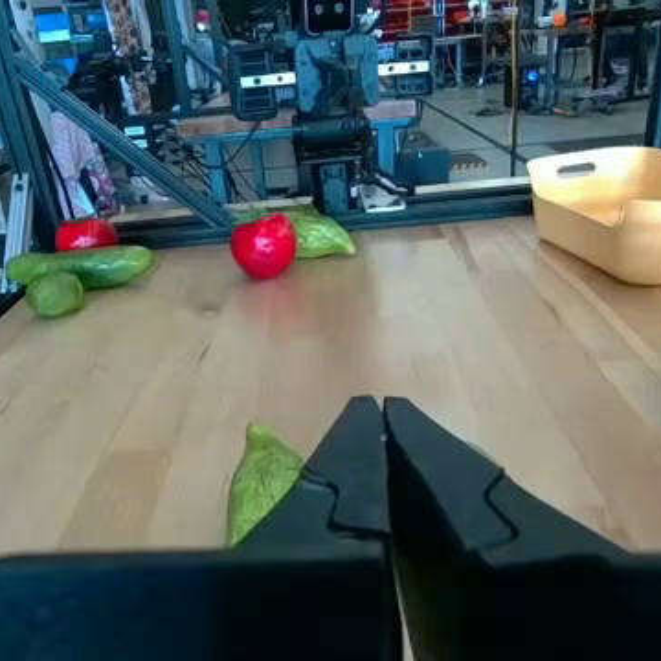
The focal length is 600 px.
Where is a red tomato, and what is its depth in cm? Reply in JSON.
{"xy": [259, 239], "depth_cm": 59.8}
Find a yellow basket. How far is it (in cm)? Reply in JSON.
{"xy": [643, 208], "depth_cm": 47.3}
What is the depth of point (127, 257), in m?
0.625
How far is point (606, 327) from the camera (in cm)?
45.2
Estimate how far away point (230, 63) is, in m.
0.521
